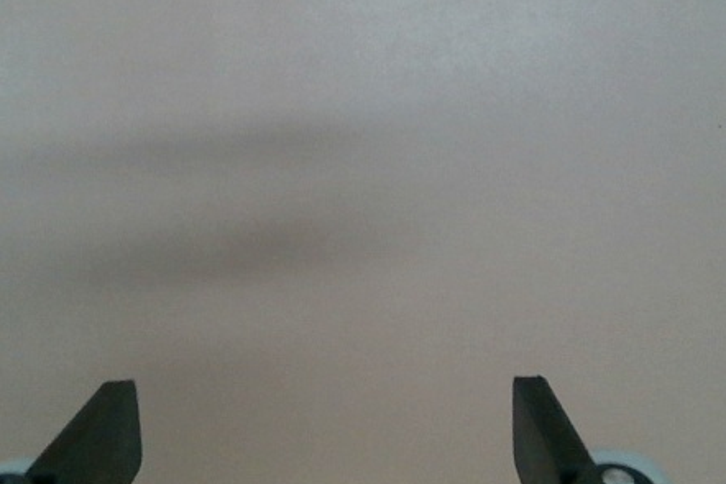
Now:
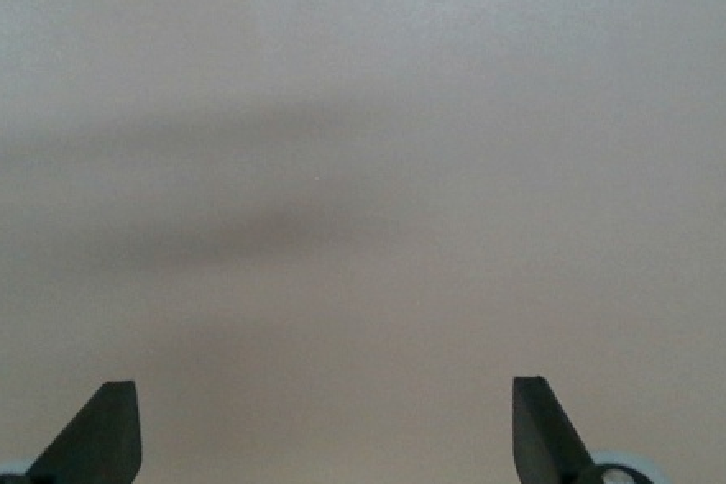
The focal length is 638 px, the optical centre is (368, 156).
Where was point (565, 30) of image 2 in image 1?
[525, 119]
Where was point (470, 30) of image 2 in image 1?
[431, 116]
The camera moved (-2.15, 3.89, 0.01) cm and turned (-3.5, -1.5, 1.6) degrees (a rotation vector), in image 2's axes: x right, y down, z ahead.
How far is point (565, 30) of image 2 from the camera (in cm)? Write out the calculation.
Match in image 1: (525, 119)
Lens distortion: small
Without the rotation = (525, 119) rotated by (3.5, 1.5, -1.6) degrees = (542, 75)
Shift in y = 75 − 30 = 45 px
Pixels from centre = 75 − 156 = -81 px
Depth = (focal length × move down − pixels from centre × move ahead) / shift = (638 × 3.89 − (-81) × 0.01) / 45 = (2481.82 − (-0.81)) / 45 = 2482.63 / 45 = 55.2 cm
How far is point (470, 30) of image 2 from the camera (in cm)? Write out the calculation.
Match in image 1: (431, 116)
Lens distortion: small
Without the rotation = (431, 116) rotated by (3.5, 1.5, -1.6) degrees = (447, 75)
Shift in y = 75 − 30 = 45 px
Pixels from centre = 75 − 156 = -81 px
Depth = (focal length × move down − pixels from centre × move ahead) / shift = (638 × 3.89 − (-81) × 0.01) / 45 = (2481.82 − (-0.81)) / 45 = 2482.63 / 45 = 55.2 cm
